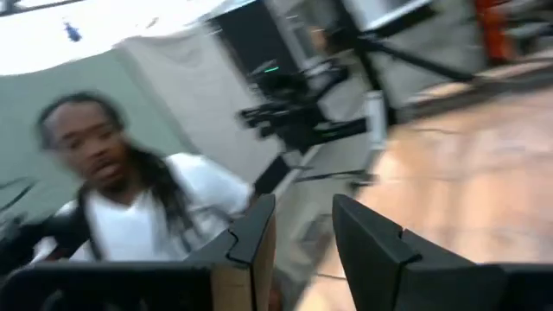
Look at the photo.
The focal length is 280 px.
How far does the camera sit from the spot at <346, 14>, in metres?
I'd say 0.657 metres.
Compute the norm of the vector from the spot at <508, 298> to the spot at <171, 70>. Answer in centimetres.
They're about 244.0 centimetres apart.
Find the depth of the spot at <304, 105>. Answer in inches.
33.3 inches, roughly.
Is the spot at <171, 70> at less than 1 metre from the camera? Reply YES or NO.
NO
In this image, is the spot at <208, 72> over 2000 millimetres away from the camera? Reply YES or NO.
YES
